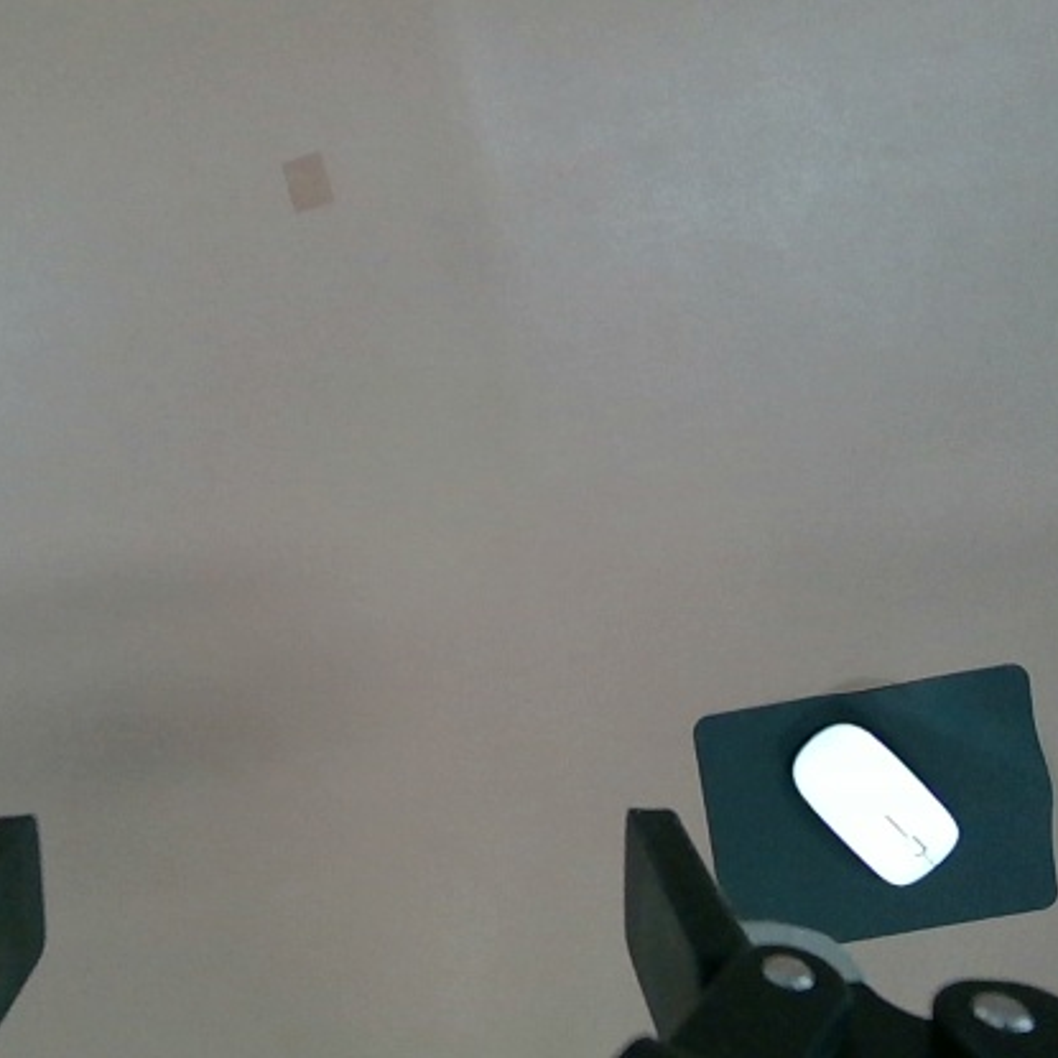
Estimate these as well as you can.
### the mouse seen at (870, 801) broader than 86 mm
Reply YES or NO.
NO.

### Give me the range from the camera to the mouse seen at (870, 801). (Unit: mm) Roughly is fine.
588 mm or so.

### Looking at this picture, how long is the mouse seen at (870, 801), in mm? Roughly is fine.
109 mm end to end.

